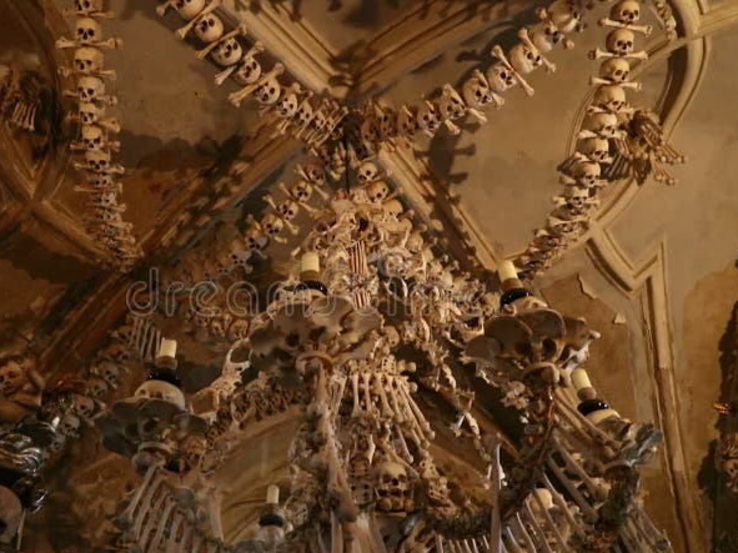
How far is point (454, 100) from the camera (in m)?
3.64
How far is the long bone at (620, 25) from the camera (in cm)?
345.2
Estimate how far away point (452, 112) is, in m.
3.62
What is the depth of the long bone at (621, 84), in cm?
352.3
